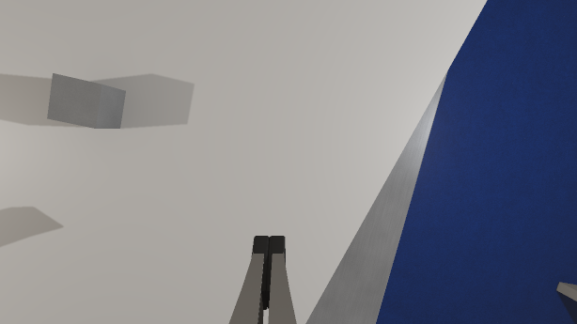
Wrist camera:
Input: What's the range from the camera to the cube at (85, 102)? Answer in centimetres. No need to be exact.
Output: The camera is 17 cm from the cube at (85, 102).
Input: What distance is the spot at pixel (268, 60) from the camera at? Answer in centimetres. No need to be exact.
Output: Depth: 21 cm.
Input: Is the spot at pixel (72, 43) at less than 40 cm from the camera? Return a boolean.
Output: True
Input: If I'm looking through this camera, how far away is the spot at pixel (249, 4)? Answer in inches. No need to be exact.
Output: About 8 in from the camera.
